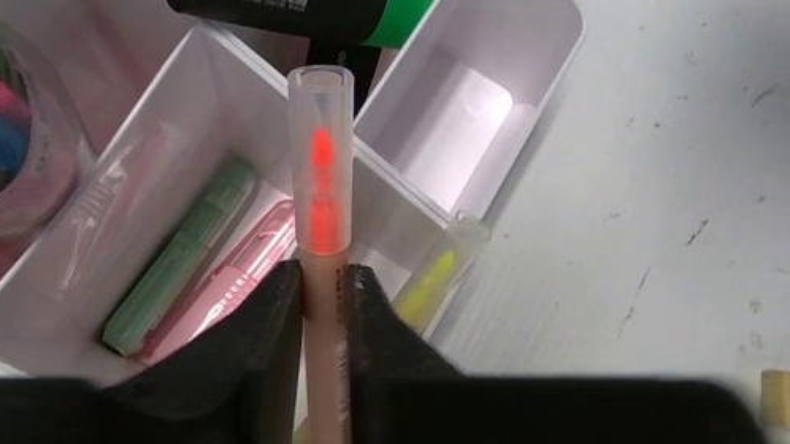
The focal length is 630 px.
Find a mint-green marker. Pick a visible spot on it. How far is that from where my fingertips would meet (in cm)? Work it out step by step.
Where the fingertips would meet: at (324, 279), depth ≈ 14.9 cm
Mint-green marker: at (170, 273), depth ≈ 23.2 cm
Forward = object depth − fingertip depth = 23.2 − 14.9 = 8.3 cm
Right of the fingertips ≈ -6.0 cm
Down from the fingertips ≈ 0.7 cm
Distance = √(forward² + right² + down²) = √(8.3² + (-6.0)² + 0.7²) = 10.3 cm
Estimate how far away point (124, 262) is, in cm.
20.9
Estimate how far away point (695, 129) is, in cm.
29.2
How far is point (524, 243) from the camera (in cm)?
27.2
